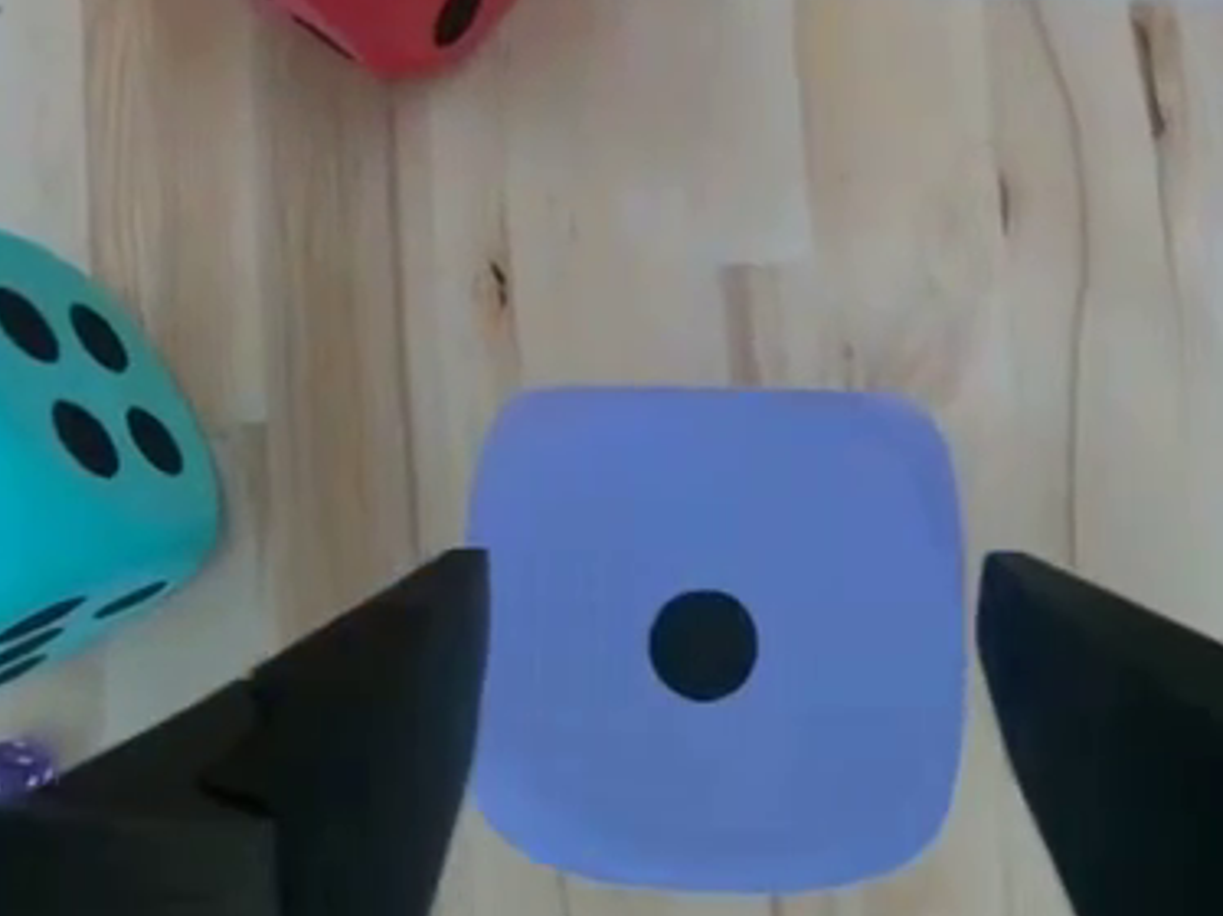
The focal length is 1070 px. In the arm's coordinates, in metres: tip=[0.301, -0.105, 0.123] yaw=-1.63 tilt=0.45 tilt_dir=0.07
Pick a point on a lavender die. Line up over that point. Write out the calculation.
Lavender die: at (714, 633)
Spot straight below the gripper: (729, 563)
Error right in the picture ≈ -0.002 m
Error up in the picture ≈ -0.011 m
Picture right, in the arm's axes = (cos(yaw), sin(yaw)) = (cos(-1.63), sin(-1.63)) = (-0.059, -0.998)
Picture up, in the arm's axes = (-sin(yaw), cos(yaw)) = (0.998, -0.059)
Move = error right × picture right + error up × picture up = -0.002 × (-0.059, -0.998) + (-0.011) × (0.998, -0.059) = (-0.011, 0.003) m
Target = tip + move = (0.301, -0.105) + (-0.011, 0.003) = (0.290, -0.102) m
Distance to move = √((-0.011)² + 0.003²) = 0.011 m
Already lined up (within 0.02 m)? 0.011 < 0.02, so yes
